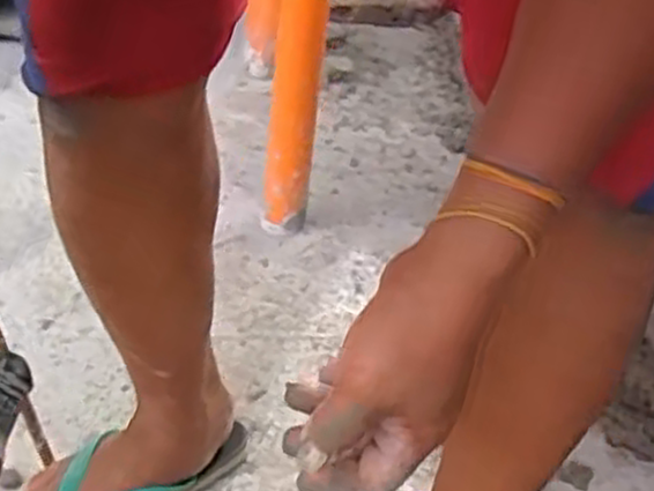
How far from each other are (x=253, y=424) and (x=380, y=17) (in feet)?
3.947

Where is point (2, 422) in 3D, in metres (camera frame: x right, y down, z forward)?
(-0.178, 0.097, 0.486)

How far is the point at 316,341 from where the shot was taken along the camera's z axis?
986 millimetres

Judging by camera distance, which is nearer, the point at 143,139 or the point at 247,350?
the point at 143,139

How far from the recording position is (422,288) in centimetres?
41.3

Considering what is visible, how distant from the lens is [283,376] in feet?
3.075

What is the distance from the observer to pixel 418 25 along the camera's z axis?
1.845 m

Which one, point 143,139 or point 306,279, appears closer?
point 143,139

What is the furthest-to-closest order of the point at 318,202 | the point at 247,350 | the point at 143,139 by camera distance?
the point at 318,202
the point at 247,350
the point at 143,139

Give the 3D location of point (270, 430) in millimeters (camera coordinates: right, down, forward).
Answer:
(-54, 179, 865)

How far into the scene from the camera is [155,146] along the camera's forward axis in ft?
1.849

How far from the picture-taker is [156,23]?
1.639 feet

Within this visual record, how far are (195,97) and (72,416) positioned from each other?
42.2cm

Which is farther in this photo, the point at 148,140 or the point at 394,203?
the point at 394,203

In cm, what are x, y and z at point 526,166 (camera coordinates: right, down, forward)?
(8.6, -3.4, 39.6)

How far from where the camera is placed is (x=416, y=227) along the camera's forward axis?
4.048ft

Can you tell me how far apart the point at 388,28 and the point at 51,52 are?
138.1cm

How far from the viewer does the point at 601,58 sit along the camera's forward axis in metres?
0.377

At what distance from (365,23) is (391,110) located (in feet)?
1.250

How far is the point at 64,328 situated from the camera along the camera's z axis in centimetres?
96.2

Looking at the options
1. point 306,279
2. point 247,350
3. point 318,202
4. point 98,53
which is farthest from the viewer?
point 318,202

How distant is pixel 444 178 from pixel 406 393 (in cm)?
96.9

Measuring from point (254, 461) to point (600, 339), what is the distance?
0.409 m
